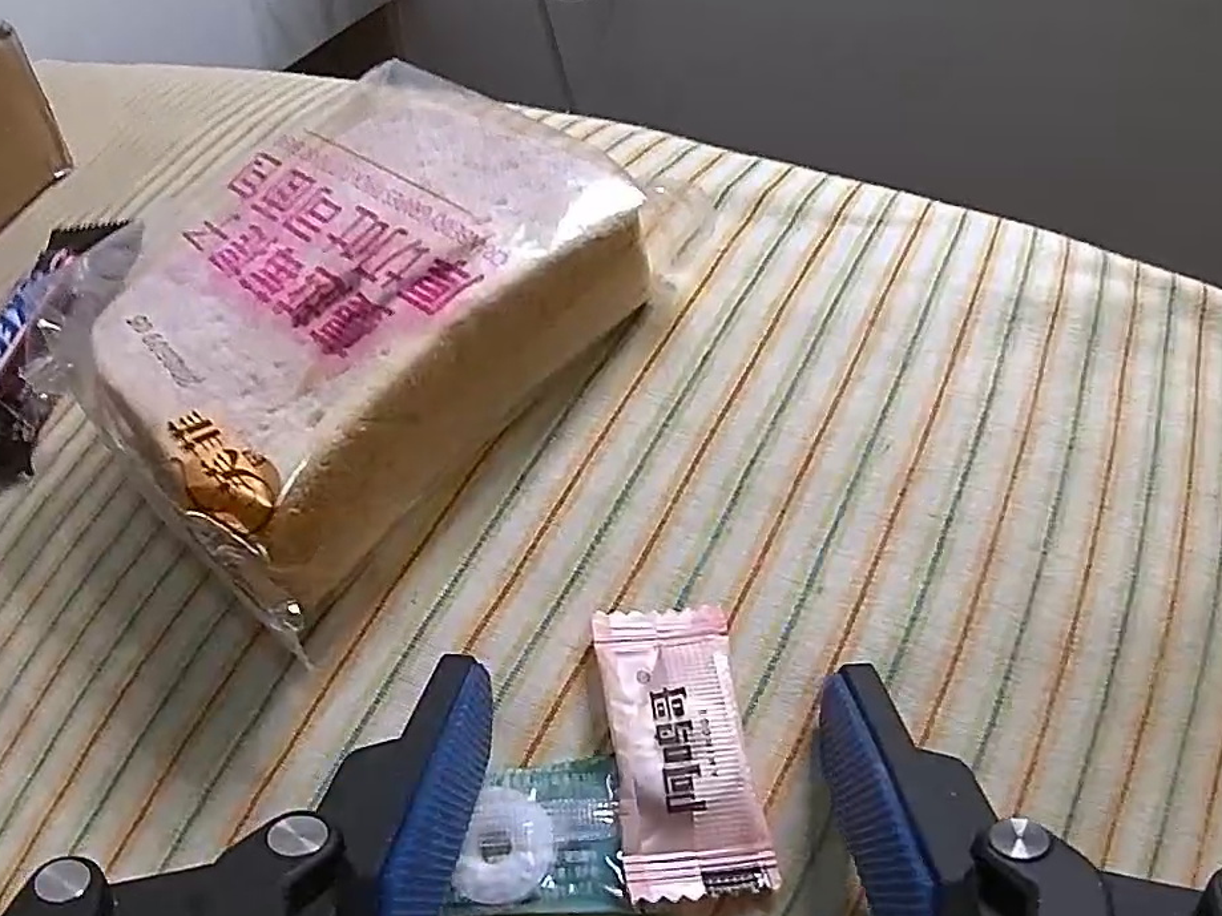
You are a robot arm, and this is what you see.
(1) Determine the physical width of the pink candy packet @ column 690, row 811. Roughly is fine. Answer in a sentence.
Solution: Side to side, the width of the pink candy packet @ column 690, row 811 is about 19 mm.
